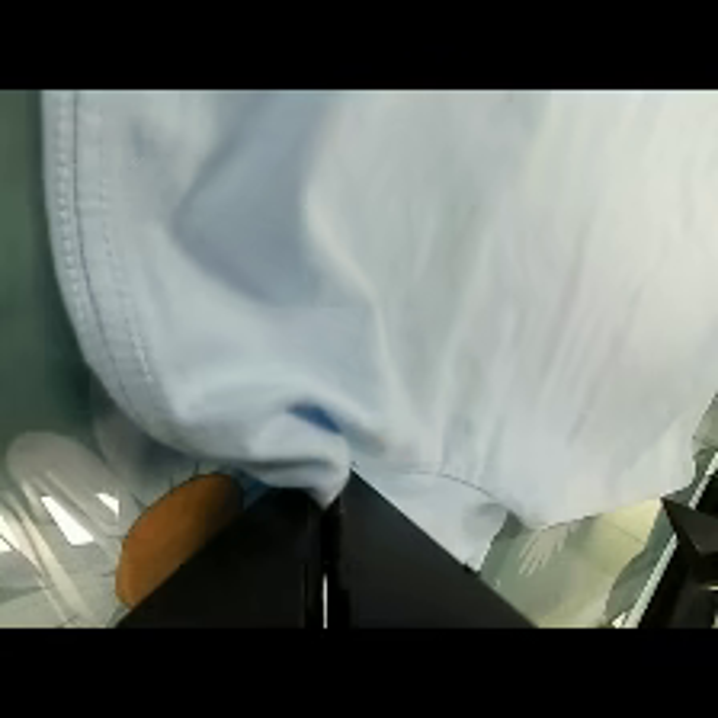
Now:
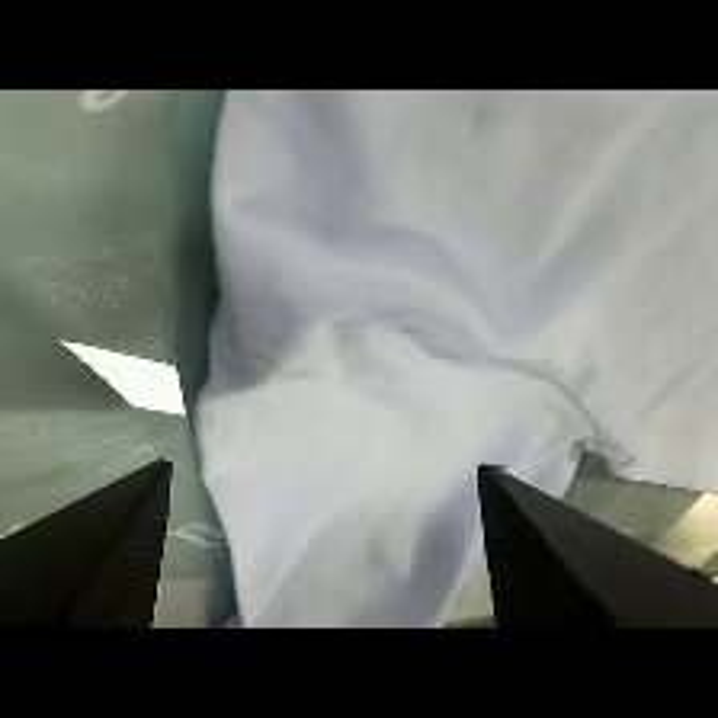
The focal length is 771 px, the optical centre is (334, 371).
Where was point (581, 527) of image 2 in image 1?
on the gripper
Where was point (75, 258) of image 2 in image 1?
out of view
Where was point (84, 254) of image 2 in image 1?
out of view
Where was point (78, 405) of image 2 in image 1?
out of view
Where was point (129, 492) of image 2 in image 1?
on the gripper
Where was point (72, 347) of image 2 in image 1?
out of view
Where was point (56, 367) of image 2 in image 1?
out of view
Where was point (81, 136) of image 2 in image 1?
out of view
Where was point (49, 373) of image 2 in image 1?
out of view
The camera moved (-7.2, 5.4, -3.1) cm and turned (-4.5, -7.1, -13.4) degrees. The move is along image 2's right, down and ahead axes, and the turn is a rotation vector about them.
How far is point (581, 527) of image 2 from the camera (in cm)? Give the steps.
Match in image 1: it moves with the camera, so can't triangulate
Depth by eye ≈ 9.5 cm
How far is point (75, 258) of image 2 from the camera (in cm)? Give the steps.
Match in image 1: out of view, so can't triangulate
Depth by eye ≈ 14.6 cm
